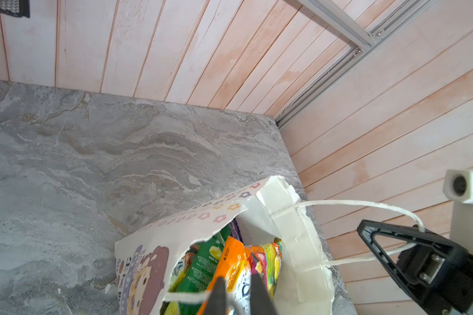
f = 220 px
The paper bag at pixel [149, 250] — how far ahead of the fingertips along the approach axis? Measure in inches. 4.4
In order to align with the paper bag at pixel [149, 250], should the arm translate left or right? left
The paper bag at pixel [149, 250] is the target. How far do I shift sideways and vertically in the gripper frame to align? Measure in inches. left: 3.6 and down: 3.9
